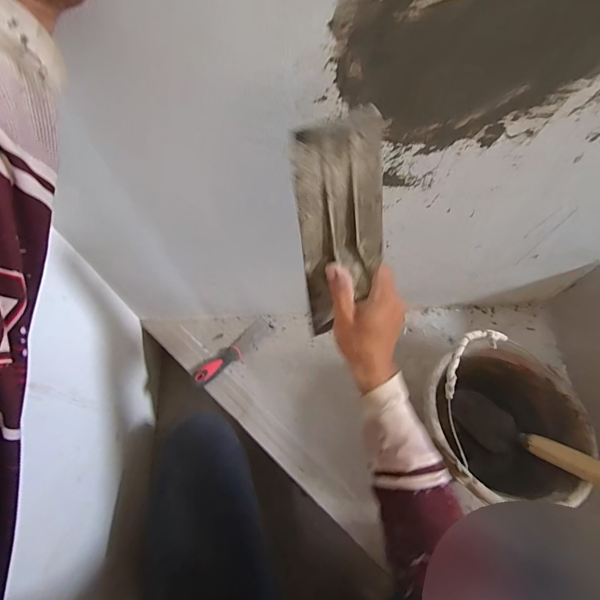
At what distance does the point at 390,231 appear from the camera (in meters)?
0.55

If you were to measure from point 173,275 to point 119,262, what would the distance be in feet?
0.35

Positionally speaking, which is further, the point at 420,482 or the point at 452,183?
the point at 452,183

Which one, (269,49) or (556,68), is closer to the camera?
(556,68)

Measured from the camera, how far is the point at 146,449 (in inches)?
30.74

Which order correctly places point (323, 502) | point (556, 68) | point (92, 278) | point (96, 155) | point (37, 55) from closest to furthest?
point (37, 55), point (556, 68), point (96, 155), point (92, 278), point (323, 502)

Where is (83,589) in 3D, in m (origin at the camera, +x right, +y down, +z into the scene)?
(-0.311, 0.416, 0.543)

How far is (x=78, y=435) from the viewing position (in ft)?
1.82

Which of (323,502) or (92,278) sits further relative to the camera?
(323,502)

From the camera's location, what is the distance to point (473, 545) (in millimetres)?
750

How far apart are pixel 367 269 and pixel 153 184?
1.200ft

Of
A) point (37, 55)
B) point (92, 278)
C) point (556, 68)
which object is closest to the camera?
point (37, 55)

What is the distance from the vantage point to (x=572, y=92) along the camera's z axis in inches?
14.30

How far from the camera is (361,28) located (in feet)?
0.99

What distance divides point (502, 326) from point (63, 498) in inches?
33.74

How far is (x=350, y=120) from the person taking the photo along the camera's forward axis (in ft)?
1.02

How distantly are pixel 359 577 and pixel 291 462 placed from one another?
28.1cm

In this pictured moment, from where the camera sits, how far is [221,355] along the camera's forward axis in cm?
77.4

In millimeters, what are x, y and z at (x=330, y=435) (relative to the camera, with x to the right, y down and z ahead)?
(61, 265, 728)

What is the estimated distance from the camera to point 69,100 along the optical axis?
38.3 centimetres

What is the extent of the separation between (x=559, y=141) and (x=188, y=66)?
1.511ft

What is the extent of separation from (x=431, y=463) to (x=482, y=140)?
361 mm

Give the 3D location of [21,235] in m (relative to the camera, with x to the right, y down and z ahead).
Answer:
(-0.192, -0.045, 0.257)
